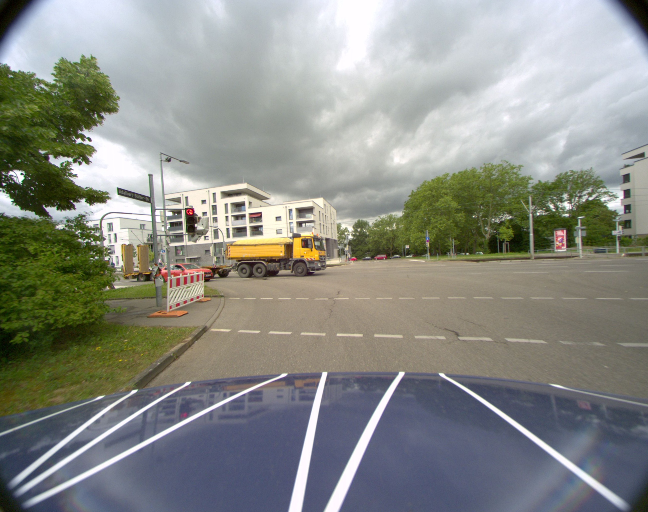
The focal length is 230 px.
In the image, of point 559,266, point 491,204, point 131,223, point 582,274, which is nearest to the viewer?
point 582,274

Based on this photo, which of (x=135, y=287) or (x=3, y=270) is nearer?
(x=3, y=270)

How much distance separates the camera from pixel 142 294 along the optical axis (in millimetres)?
11404

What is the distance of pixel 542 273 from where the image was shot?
1221 centimetres

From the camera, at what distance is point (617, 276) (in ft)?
33.0

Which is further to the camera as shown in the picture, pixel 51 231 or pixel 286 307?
pixel 286 307

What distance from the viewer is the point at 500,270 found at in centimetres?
1499

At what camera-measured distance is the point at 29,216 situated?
24.0ft

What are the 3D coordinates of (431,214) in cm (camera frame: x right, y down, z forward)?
(2122, -881, 4529)

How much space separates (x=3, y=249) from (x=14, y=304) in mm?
1676

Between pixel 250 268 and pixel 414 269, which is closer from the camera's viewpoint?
pixel 250 268

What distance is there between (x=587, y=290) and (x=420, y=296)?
5.40 meters

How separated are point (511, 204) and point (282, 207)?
4517 centimetres

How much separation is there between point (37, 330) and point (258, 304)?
499 cm

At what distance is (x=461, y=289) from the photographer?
8.92m

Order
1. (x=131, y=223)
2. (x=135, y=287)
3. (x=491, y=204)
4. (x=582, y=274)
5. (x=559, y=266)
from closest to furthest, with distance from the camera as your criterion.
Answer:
(x=582, y=274) → (x=135, y=287) → (x=559, y=266) → (x=491, y=204) → (x=131, y=223)

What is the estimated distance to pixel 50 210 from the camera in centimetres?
759

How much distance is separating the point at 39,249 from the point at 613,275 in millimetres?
19927

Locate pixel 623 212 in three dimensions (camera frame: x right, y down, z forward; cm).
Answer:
(5708, -872, 4348)

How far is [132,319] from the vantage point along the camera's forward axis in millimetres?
6543

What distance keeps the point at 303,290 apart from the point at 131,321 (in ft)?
20.2

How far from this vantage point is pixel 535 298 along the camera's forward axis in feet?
22.5

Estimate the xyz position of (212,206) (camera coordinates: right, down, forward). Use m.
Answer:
(-26.61, -12.29, 53.66)
